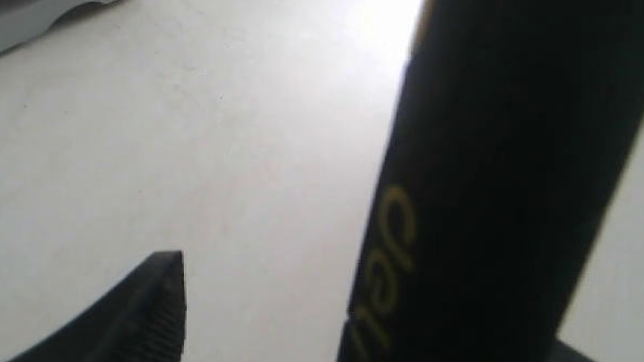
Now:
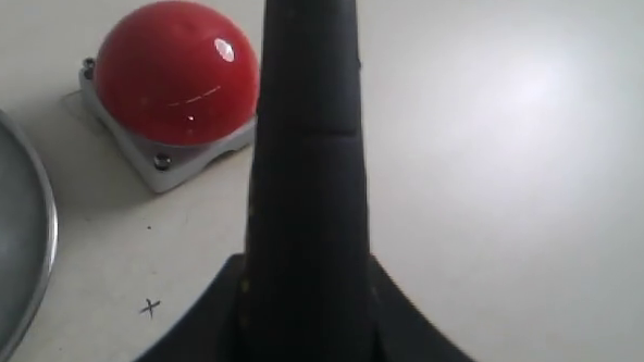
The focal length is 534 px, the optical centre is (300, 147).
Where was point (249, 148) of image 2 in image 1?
[129, 4]
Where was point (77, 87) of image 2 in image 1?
out of view
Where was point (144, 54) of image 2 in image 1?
out of view
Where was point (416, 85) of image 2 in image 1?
out of view
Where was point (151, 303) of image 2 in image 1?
out of view
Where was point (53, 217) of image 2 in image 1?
out of view
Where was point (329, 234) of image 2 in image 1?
moved
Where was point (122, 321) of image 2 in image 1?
out of view
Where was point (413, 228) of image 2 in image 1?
[357, 126]
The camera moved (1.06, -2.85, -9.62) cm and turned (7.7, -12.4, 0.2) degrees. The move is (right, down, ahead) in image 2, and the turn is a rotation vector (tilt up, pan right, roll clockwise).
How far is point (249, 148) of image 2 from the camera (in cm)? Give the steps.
Same point in image 1: (129, 4)
Lens distortion: small
With the camera's turn undone = (129, 4) rotated by (-7.7, 12.4, -0.2) degrees = (252, 84)
Parallax in y = 84 - 148 = -64 px
Pixels from centre = 84 - 147 = -63 px
Depth = (focal length × move down - pixels from centre × move ahead) / parallax = (534 × (-2.85) - (-63) × (-9.62)) / (-64) = (-1521.9 - 606.06) / (-64) = -2127.96 / (-64) = 33.2 cm
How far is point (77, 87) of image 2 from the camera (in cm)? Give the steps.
Same point in image 1: out of view, so can't triangulate
Depth by eye ≈ 32.6 cm
